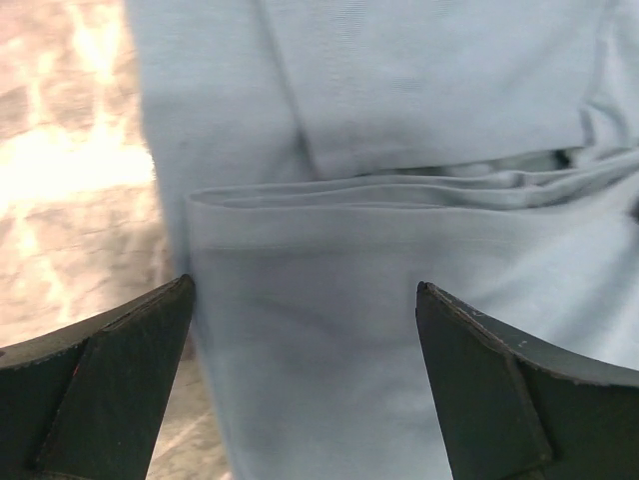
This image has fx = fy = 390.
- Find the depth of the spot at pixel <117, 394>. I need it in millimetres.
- ~96 mm
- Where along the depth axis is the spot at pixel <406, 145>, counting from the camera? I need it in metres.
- ~0.162 m
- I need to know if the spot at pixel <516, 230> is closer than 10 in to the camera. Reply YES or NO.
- YES
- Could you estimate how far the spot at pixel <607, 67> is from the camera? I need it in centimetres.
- ~18.3 cm
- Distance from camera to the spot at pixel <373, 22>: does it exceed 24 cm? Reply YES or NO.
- NO
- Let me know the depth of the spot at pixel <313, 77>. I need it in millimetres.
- ~152 mm
